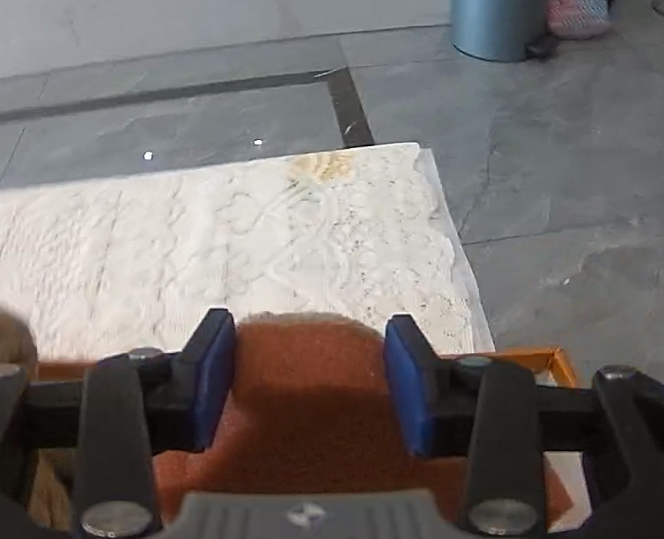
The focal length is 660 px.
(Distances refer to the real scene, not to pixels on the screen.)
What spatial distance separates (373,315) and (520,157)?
35.97 inches

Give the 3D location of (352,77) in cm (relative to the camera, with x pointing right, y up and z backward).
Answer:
(4.9, 44.7, -149.7)

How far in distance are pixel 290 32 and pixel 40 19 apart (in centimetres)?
66.3

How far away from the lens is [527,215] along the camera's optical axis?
1.124 m

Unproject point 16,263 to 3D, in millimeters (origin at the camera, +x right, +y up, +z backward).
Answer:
(-249, -2, -479)

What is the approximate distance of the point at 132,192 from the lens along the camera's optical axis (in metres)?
0.537

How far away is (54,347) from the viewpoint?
1.381ft

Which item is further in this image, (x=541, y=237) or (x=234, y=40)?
(x=234, y=40)

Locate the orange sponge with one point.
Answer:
(306,407)

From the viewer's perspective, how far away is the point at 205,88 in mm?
1498

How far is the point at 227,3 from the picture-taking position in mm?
1544

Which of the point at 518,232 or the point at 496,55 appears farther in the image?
the point at 496,55

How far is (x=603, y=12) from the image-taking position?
153.0cm

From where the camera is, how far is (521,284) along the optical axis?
101.0 centimetres

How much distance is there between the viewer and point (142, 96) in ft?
4.903

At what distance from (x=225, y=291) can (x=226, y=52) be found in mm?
1308

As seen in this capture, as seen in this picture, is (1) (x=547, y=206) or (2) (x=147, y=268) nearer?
(2) (x=147, y=268)

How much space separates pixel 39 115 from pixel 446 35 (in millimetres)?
1060
